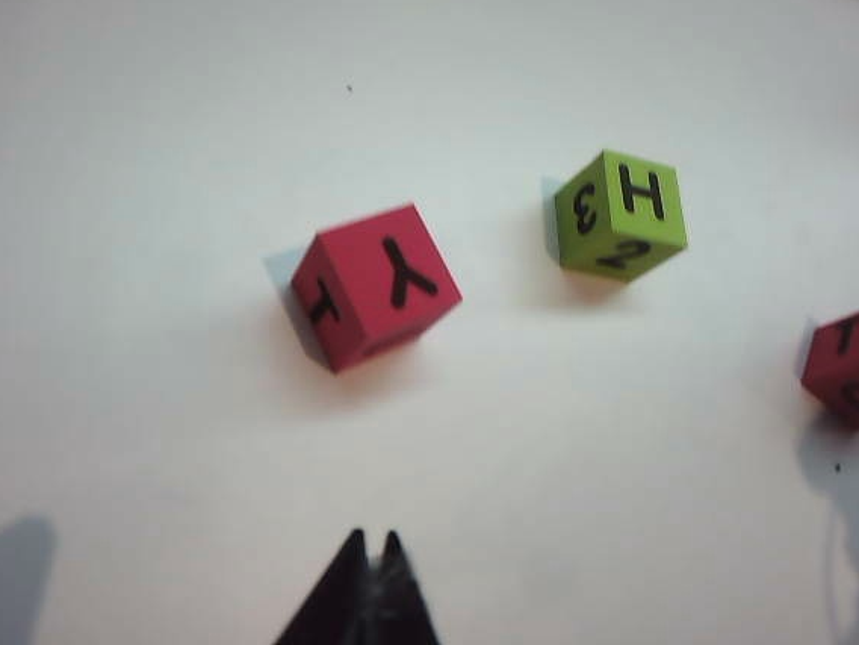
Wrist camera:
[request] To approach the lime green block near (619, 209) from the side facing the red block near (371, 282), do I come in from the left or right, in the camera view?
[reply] Left.
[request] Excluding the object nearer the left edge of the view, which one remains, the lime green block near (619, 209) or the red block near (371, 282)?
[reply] The lime green block.
